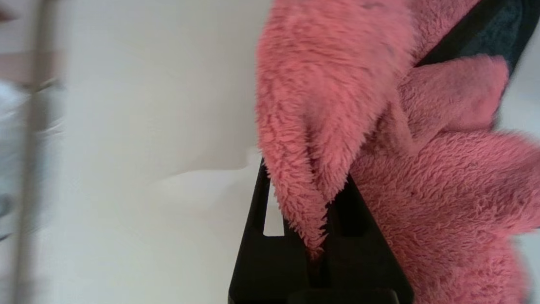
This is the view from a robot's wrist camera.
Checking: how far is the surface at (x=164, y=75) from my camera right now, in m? Around 0.234 metres.
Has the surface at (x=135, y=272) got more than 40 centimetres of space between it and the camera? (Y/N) N
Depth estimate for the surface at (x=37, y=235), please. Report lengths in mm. Maybe 229 millimetres.
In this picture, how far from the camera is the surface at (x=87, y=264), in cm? Estimated at 21.8 centimetres.
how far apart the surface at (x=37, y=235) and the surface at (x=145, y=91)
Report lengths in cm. approx 13.2 centimetres
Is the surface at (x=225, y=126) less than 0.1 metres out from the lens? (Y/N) N
